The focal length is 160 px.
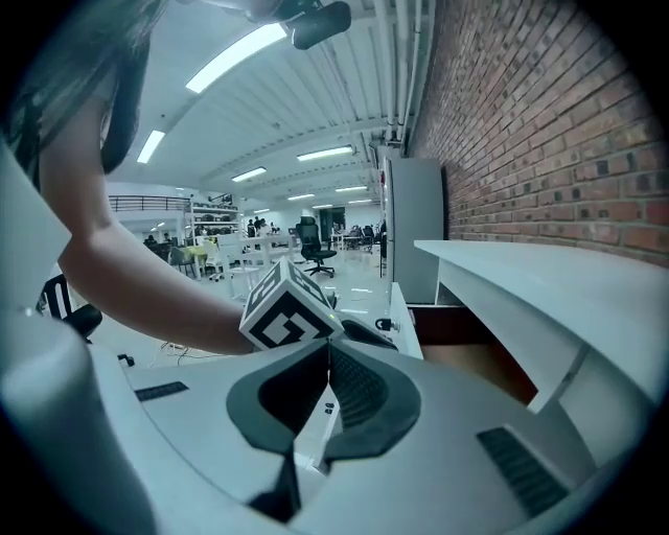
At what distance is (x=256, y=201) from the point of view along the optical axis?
173.98 inches

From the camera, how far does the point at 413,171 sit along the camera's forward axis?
4.306 feet

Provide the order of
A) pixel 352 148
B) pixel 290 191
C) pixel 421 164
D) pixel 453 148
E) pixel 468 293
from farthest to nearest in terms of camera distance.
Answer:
pixel 290 191, pixel 352 148, pixel 421 164, pixel 453 148, pixel 468 293

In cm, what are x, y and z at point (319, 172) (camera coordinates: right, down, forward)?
(-38.3, -254.1, 406.4)

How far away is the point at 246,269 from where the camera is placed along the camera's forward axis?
1.67 metres

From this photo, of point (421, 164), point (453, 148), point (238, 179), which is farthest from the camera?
point (238, 179)

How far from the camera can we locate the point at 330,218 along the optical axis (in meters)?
4.42

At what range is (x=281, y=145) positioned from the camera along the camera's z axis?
2847 mm

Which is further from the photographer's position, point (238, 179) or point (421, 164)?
point (238, 179)

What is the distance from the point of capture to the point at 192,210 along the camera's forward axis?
3.34m

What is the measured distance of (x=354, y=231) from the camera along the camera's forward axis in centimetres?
423.7

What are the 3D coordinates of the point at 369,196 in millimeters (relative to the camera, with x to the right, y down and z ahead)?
(982, -1792, 4006)

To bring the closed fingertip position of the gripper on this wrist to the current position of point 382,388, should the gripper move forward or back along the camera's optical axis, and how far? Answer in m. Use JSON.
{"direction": "back", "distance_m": 0.049}

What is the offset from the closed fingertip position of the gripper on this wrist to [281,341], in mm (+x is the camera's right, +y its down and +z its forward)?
(-35, 11, 13)

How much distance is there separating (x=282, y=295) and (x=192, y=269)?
4586 millimetres

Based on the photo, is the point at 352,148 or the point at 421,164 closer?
the point at 421,164

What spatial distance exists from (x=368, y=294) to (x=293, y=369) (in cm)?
198.7

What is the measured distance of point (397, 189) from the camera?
1392 millimetres

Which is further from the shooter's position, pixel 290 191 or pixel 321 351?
pixel 290 191

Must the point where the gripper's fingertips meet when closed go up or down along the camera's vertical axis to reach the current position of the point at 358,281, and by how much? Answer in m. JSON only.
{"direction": "down", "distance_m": 0.238}

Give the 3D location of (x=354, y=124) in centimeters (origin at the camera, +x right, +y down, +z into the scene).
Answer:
(40.8, -258.5, 236.8)

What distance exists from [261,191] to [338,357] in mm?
5145

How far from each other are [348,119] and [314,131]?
731mm

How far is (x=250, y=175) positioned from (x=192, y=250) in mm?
2338

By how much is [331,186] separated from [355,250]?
1.92 metres

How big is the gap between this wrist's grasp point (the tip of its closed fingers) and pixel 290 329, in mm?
30

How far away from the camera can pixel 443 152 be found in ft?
3.89
